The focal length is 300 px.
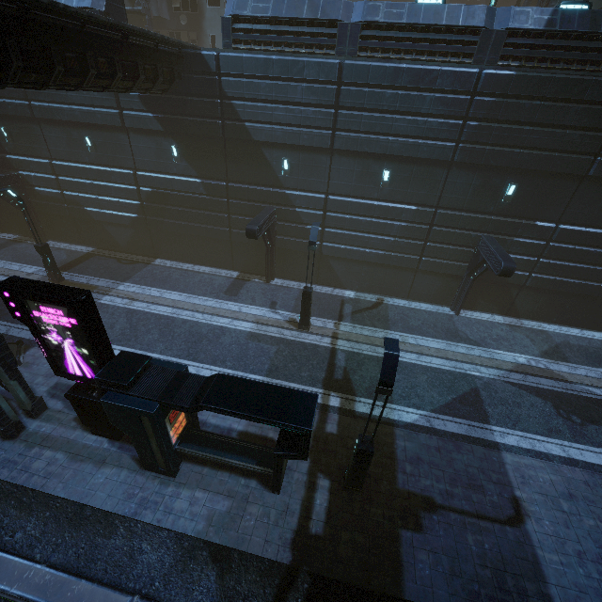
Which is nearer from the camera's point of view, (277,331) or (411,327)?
(277,331)

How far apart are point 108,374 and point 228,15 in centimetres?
1652

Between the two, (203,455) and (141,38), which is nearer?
(203,455)

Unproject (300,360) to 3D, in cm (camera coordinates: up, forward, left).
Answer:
(-287, 1445, 2)

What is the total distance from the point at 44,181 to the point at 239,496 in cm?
2349

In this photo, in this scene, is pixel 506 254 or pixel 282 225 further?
pixel 282 225

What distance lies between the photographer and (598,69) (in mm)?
12383

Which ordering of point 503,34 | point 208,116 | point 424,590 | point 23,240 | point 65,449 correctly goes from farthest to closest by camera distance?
point 23,240 > point 208,116 > point 503,34 > point 65,449 > point 424,590

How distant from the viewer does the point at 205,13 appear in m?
25.0

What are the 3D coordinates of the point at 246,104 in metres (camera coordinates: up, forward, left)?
(9.98, 15.32, 2.75)

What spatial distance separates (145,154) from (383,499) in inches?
828

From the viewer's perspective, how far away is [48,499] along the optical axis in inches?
362

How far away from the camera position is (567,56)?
12.4 metres

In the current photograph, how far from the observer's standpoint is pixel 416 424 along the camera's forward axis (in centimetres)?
1198

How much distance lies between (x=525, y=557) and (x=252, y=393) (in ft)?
30.1

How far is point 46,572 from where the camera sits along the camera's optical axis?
7957 millimetres

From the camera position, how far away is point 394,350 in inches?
281

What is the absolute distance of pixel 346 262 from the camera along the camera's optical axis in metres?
19.1

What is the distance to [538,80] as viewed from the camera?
12.6 metres

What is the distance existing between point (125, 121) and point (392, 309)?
1895cm

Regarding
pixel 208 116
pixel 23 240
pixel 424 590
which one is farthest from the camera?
pixel 23 240

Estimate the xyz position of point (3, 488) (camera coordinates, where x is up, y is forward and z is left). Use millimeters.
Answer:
(-5874, 9422, 9319)

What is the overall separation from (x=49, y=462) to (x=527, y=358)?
20976mm
